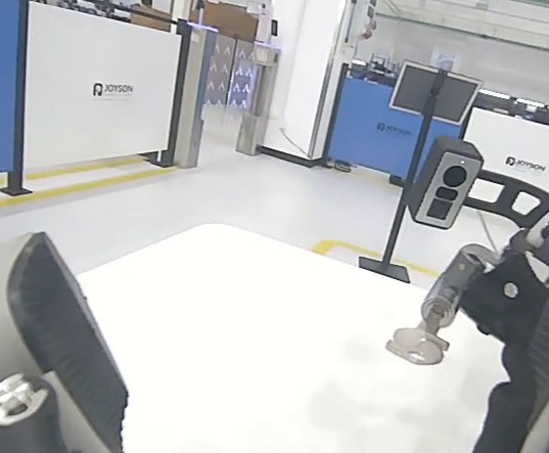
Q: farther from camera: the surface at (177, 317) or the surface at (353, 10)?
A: the surface at (353, 10)
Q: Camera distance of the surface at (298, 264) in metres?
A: 0.71 m
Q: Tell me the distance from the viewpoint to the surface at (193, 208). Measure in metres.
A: 3.24 m
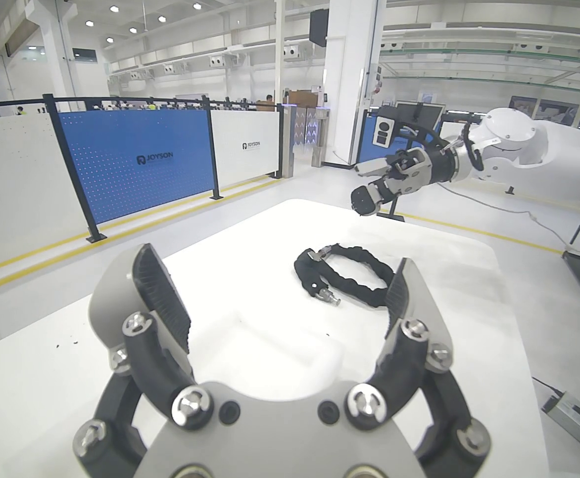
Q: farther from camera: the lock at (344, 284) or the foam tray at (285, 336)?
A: the lock
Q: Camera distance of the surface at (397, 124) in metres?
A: 0.40 m
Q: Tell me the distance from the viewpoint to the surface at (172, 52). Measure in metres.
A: 5.42 m
